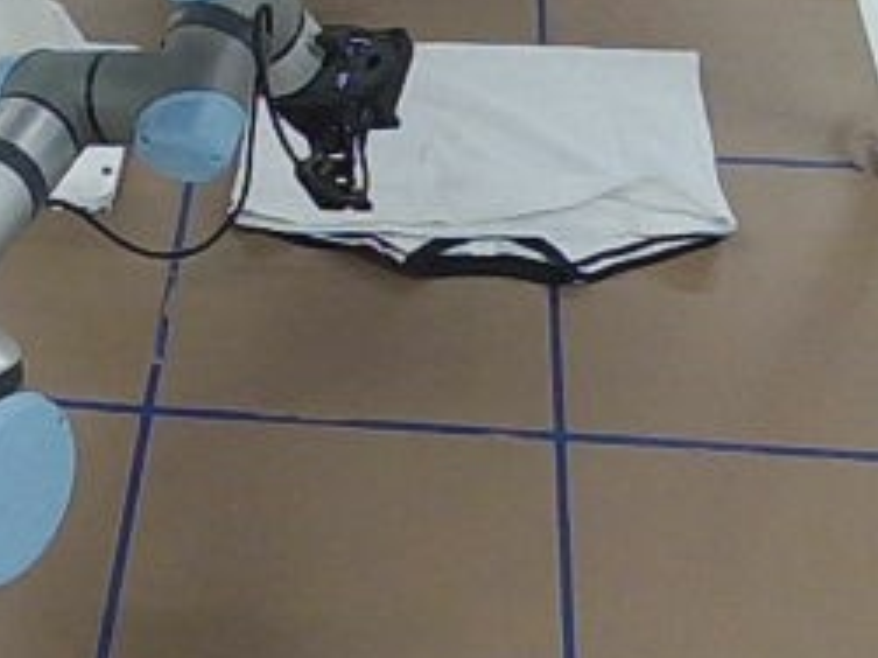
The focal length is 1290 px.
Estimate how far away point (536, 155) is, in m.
1.455
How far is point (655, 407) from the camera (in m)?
1.261
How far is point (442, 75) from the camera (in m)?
1.522
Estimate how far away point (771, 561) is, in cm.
116.1
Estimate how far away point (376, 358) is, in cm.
129.5
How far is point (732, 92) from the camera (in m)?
1.528
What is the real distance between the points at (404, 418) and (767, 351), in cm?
38.1
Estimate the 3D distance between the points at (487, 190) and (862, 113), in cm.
46.6
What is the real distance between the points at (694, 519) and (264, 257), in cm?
51.9
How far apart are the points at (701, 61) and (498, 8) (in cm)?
25.9
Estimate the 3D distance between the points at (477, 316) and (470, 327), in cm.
1.7
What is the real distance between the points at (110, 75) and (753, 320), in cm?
70.8
